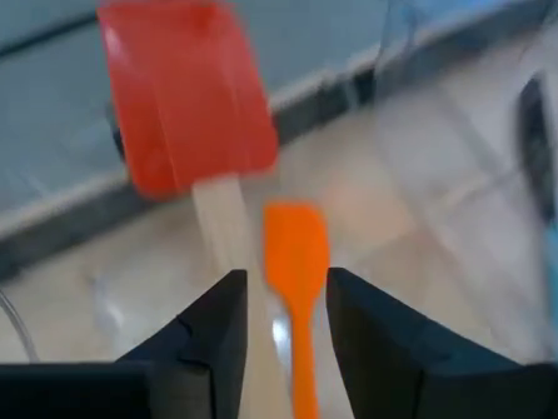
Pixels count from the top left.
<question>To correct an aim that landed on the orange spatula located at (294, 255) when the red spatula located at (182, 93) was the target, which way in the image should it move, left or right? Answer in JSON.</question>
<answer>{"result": "left"}</answer>
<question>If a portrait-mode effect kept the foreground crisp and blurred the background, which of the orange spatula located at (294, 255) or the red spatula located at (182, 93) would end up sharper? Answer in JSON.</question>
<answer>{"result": "the red spatula"}</answer>
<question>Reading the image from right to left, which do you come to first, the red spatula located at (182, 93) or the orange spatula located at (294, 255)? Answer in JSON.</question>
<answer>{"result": "the orange spatula"}</answer>
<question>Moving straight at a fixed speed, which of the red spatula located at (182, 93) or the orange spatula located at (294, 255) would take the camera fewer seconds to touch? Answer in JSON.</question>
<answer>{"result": "the red spatula"}</answer>
